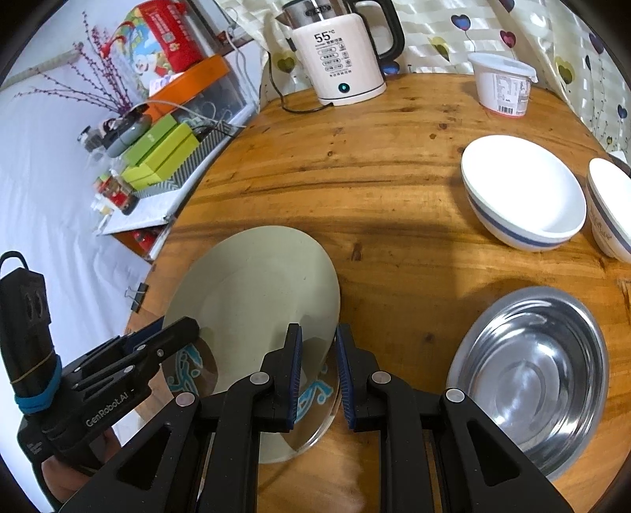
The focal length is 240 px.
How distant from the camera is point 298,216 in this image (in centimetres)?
26.4

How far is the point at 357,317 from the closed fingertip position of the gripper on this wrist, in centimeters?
6.4

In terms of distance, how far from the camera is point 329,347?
0.123 m

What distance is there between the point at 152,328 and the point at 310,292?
0.140 meters

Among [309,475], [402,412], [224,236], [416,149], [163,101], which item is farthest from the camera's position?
[163,101]

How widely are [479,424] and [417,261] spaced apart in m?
0.152

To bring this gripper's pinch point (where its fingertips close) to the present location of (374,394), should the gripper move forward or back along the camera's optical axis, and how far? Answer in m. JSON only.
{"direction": "back", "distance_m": 0.056}

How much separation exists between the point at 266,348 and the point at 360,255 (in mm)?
113

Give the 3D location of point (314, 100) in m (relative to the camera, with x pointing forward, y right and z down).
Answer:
(0.448, -0.001, -0.373)

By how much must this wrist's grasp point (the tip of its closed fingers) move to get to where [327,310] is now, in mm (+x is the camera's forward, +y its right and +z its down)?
(3, 6, -13)

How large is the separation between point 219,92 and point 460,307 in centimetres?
77.8

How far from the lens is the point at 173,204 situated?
0.446 m

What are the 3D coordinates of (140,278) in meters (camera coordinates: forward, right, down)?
(0.982, -0.872, 0.052)

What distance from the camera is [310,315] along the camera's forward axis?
0.139 metres

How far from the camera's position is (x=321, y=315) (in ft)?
0.440

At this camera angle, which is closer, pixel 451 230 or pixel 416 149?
pixel 451 230

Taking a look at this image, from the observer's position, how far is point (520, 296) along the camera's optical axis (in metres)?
0.107

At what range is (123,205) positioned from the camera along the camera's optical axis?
55.0 cm

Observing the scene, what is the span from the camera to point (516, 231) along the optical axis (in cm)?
11.0

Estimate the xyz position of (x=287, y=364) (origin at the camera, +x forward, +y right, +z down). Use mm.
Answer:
(88, -10, 37)

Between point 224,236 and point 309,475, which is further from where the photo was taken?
point 224,236

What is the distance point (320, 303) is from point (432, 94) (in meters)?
0.431

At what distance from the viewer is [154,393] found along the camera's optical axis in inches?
8.59

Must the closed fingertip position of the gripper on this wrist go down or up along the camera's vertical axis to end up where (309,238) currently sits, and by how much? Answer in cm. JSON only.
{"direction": "up", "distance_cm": 5.6}

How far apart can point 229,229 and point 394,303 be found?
0.227 metres

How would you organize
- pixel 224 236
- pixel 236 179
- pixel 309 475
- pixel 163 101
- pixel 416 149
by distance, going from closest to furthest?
pixel 309 475 → pixel 416 149 → pixel 224 236 → pixel 236 179 → pixel 163 101

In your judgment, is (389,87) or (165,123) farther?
(165,123)
